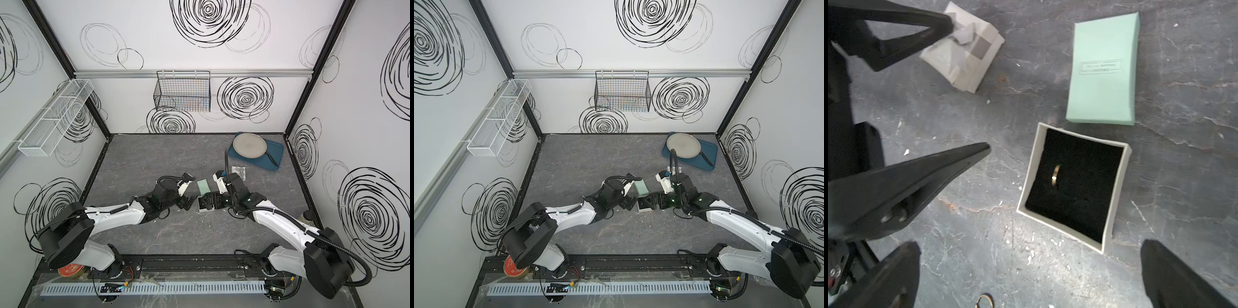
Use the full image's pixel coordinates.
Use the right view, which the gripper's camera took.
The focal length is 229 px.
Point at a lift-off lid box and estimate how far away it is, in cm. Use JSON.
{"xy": [1117, 188], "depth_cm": 16.9}
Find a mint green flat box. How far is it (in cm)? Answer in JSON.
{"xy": [1102, 70], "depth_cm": 18.1}
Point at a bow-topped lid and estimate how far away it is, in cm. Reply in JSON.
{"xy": [972, 59], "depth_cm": 25.0}
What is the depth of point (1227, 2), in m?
0.173
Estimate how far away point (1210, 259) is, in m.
0.153
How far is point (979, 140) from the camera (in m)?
0.264
